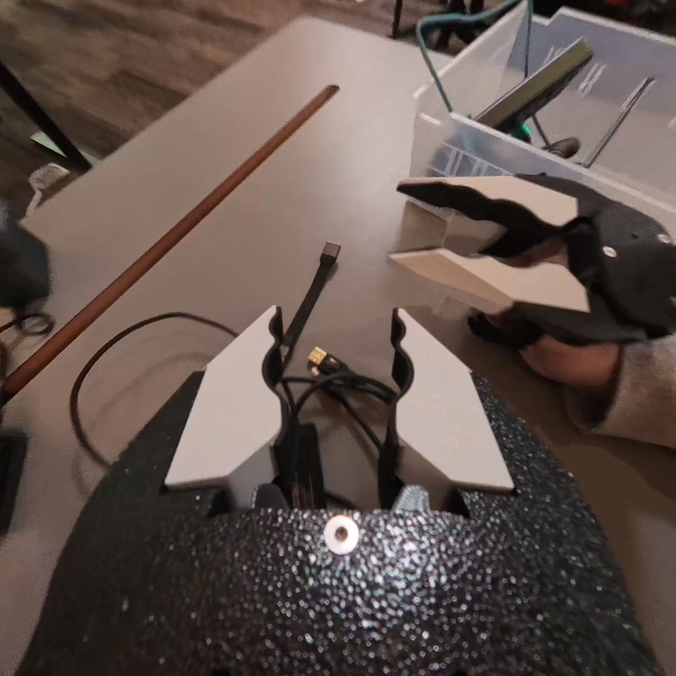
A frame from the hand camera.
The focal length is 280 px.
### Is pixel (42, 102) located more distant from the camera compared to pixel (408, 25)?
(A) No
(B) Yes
A

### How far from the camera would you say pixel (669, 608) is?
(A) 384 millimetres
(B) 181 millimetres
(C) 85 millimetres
B

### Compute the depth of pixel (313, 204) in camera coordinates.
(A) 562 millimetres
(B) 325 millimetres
B

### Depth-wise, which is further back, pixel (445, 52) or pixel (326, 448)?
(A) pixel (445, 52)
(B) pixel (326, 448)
A

